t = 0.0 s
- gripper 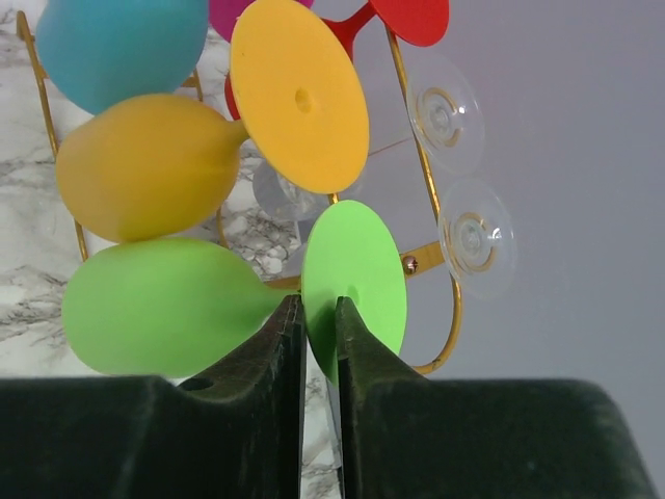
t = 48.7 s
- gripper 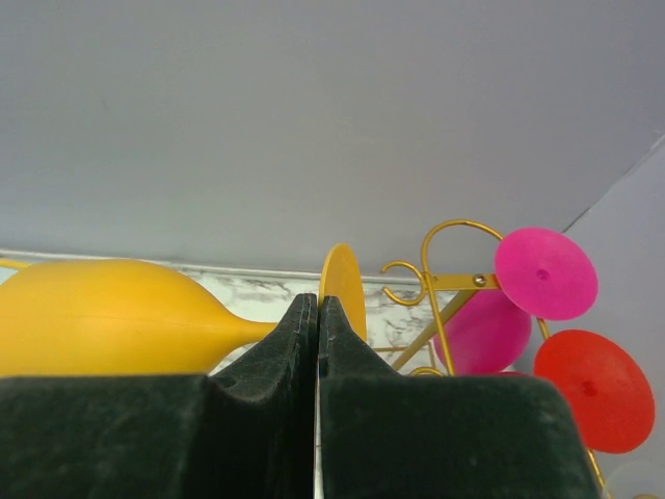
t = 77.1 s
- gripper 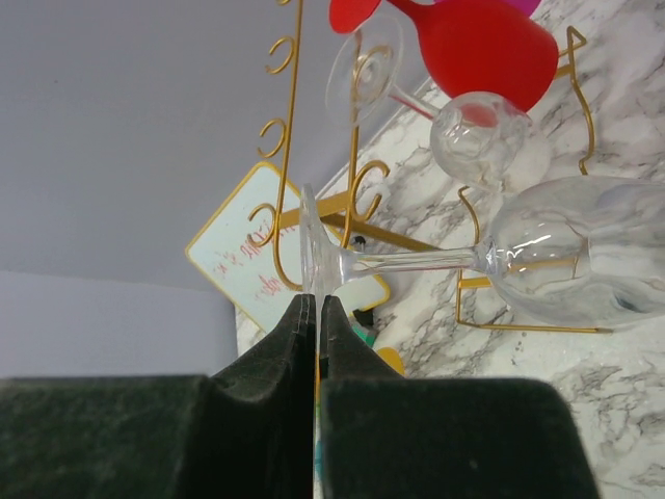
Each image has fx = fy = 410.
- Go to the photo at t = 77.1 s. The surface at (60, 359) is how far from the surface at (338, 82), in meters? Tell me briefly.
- Looks like 0.910 m.
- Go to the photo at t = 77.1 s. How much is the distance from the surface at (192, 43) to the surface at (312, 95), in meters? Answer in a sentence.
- The distance is about 0.203 m.
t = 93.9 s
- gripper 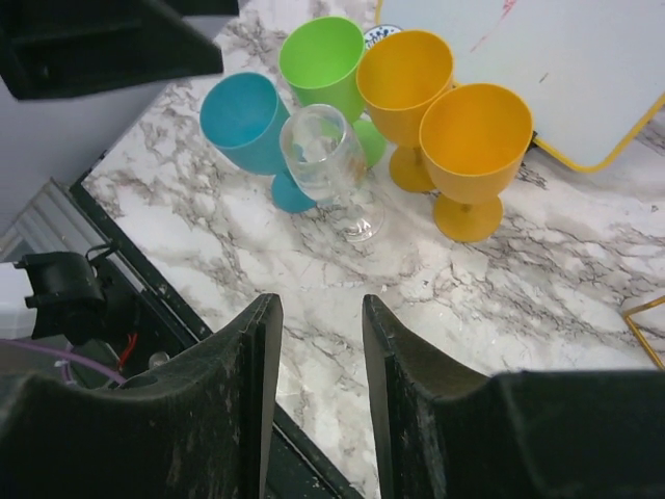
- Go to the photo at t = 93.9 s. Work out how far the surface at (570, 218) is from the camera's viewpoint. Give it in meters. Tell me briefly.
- Roughly 0.433 m.
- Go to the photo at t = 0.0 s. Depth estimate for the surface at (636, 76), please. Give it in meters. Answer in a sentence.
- It's roughly 0.297 m from the lens.
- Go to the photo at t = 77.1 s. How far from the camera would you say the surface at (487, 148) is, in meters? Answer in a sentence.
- It's 0.292 m away.
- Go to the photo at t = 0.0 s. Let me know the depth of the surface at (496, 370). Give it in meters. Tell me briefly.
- Approximately 0.414 m.
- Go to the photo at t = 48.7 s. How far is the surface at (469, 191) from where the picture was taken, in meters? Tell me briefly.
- 0.483 m or so.
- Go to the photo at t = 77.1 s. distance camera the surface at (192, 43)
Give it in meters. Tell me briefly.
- Somewhere near 0.550 m.
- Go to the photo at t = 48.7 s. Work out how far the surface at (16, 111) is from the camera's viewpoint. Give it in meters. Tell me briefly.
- 0.385 m or so.
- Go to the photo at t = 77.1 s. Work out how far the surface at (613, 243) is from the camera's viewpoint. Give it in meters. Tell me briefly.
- About 0.154 m from the camera.
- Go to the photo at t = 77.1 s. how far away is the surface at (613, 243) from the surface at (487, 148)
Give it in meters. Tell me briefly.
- About 0.156 m, straight-line.
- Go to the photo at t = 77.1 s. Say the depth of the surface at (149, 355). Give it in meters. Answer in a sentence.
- The surface at (149, 355) sits about 0.978 m away.
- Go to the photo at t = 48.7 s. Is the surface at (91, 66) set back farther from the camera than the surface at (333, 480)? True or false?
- True.
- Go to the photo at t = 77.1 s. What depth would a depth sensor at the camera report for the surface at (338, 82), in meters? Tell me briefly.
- Looks like 0.262 m.
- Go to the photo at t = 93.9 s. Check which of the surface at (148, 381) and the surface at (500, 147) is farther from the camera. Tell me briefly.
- the surface at (500, 147)
